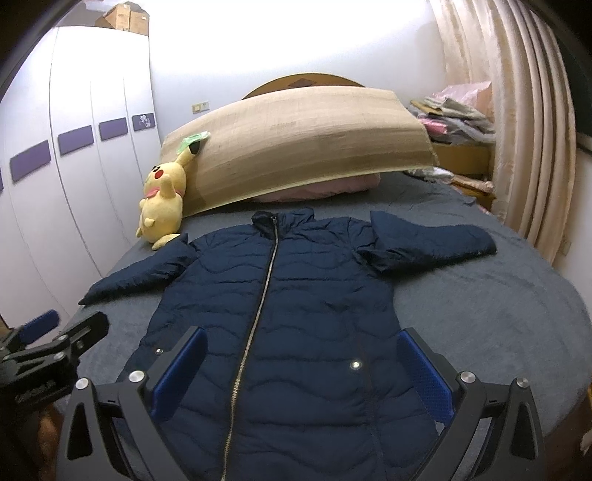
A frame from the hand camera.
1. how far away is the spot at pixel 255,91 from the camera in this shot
~1.449 m
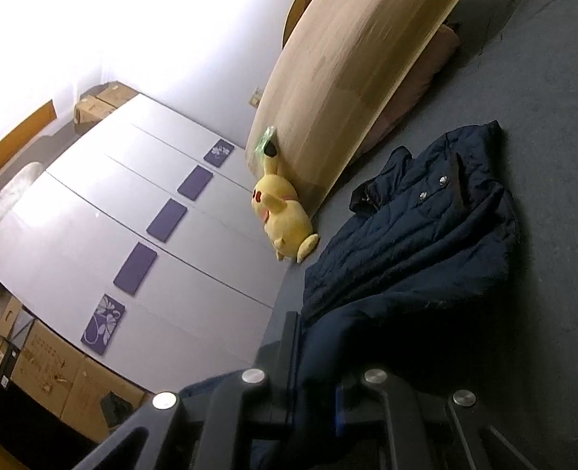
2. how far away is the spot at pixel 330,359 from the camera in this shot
~0.090 m
